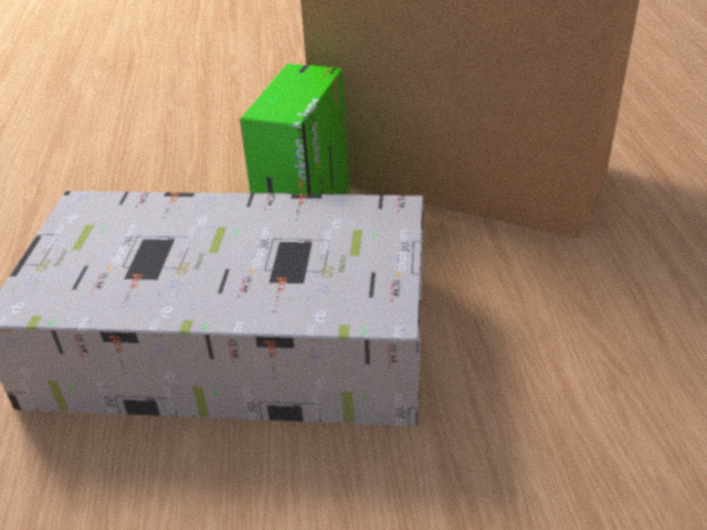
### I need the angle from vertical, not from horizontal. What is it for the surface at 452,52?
About 0 degrees

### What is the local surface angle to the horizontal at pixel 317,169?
About 90 degrees

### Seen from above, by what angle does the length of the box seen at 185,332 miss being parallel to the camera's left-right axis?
About 5 degrees

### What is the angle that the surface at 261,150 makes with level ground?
About 90 degrees

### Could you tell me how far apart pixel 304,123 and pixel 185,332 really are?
About 5.6 inches

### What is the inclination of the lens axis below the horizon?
About 39 degrees

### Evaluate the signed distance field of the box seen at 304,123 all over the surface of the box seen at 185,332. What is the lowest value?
About 0.7 inches

